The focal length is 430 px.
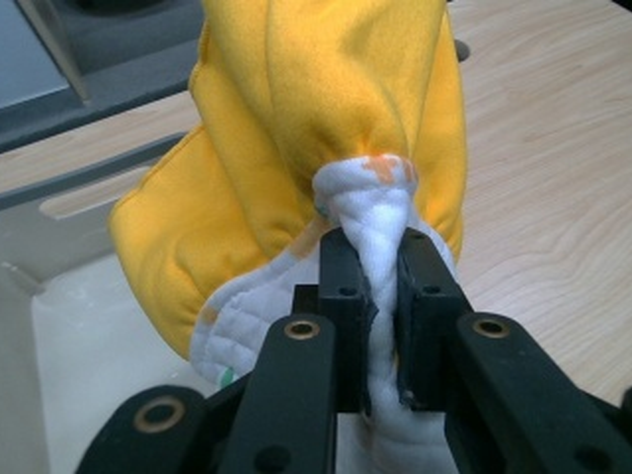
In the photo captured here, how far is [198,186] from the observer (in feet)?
0.548

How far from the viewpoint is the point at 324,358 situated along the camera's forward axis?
0.065 m

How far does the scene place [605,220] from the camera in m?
0.357

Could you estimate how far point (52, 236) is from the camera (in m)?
0.320

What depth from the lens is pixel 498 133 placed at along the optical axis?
1.368 feet

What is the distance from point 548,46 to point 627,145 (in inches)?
6.41

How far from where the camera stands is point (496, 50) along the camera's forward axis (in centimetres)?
48.9

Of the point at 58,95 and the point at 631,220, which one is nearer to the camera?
the point at 631,220

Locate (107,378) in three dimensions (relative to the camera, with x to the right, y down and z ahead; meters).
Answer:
(-0.145, 0.098, 0.301)

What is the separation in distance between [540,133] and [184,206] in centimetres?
37.8

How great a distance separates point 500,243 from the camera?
0.349m

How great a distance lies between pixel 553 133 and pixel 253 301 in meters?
0.403

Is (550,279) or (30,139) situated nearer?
(550,279)

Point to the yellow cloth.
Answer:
(324, 119)

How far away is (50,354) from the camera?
312 millimetres

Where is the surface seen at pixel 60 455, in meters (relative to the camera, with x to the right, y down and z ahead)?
(-0.163, 0.139, 0.276)

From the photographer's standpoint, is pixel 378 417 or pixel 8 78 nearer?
pixel 378 417

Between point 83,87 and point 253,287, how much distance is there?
56.90 inches
